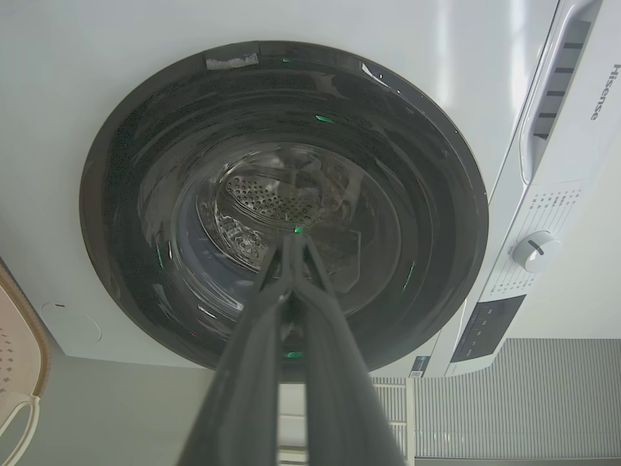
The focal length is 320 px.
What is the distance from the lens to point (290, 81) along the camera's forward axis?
0.289m

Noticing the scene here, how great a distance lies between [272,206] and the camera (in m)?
0.450

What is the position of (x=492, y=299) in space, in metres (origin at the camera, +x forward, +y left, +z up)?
(0.521, -0.294, -0.107)

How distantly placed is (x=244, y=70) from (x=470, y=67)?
0.711 feet

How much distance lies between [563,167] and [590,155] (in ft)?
0.101

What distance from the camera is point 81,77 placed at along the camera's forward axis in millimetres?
321

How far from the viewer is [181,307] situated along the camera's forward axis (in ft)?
1.550

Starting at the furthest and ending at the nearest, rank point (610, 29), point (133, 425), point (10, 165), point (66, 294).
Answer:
point (133, 425)
point (66, 294)
point (10, 165)
point (610, 29)

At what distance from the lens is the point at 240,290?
51.8 centimetres

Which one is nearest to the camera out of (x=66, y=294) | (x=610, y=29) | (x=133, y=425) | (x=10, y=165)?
(x=610, y=29)

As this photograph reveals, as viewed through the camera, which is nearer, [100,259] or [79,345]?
[100,259]

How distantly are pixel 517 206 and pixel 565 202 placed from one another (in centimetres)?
6.7

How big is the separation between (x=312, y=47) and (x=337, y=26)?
0.033m

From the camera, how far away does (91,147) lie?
331 millimetres

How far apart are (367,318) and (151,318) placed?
32.3 cm

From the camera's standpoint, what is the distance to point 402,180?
1.167 feet

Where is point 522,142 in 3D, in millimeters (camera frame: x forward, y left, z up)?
(360, -241, 104)

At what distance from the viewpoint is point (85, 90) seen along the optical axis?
329mm

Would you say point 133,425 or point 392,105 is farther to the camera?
point 133,425

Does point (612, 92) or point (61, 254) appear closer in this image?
point (612, 92)

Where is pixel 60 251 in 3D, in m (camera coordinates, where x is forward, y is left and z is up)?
(0.461, 0.380, -0.028)

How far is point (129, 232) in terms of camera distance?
399mm

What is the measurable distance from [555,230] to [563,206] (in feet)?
0.130
